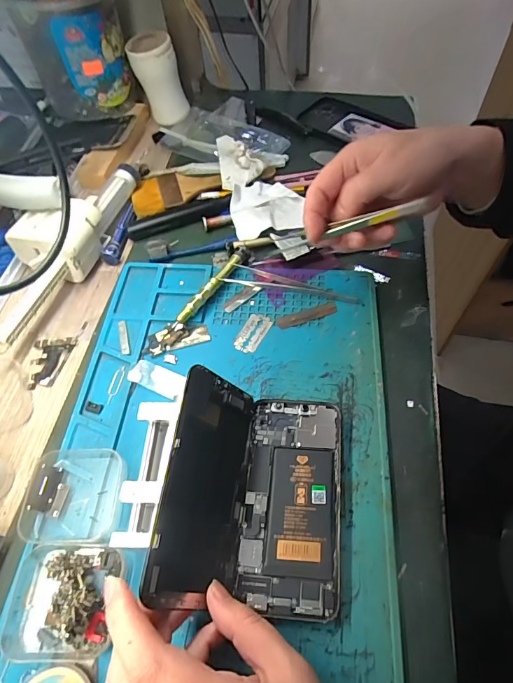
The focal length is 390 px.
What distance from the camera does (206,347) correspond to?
0.345 m

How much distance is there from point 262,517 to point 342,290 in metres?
0.216

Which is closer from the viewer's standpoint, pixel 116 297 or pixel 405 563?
pixel 405 563

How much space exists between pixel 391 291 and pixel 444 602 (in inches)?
10.03

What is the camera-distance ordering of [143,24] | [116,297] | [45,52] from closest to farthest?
[116,297]
[45,52]
[143,24]

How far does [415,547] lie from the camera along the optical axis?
9.55 inches

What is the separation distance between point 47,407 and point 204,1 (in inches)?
18.59

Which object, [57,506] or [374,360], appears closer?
[57,506]

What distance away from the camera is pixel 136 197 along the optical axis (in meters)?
0.444

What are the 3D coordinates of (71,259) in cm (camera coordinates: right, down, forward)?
(-16.8, -7.2, 37.5)

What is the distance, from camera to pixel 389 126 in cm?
52.2

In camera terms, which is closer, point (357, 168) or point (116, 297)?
point (357, 168)

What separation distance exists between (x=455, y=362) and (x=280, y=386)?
3.713 feet

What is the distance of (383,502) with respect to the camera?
0.851 ft

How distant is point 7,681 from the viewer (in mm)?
222

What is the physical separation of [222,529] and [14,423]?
19.5cm

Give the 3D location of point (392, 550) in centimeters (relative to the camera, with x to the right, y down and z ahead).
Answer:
(9.1, 14.0, 24.3)

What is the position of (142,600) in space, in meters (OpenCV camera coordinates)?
(-0.057, 0.131, 0.189)

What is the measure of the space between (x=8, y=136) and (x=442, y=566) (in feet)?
2.140

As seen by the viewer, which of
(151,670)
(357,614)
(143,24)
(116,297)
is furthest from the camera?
(143,24)

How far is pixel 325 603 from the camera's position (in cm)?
22.5

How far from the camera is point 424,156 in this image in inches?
11.43

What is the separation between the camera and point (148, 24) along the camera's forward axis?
1.860ft
